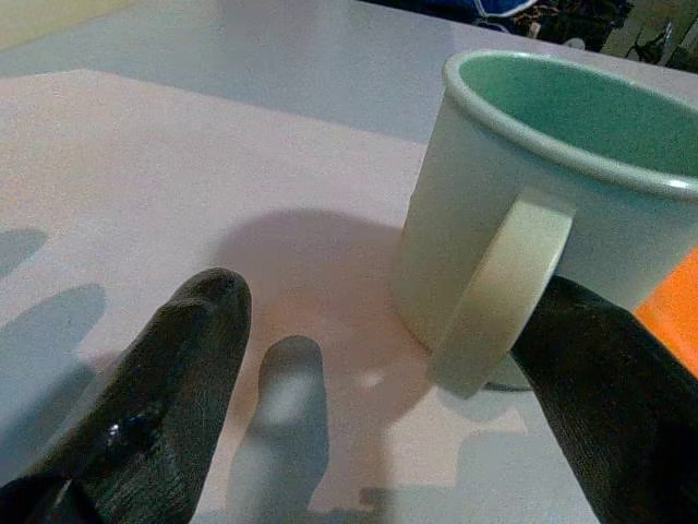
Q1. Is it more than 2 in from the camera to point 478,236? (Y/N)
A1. Y

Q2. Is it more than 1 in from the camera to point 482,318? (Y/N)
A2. Y

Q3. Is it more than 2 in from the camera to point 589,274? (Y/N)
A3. Y

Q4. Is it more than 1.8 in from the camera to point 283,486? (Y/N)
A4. Y

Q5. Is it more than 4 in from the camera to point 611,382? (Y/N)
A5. N

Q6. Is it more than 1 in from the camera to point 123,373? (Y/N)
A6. Y

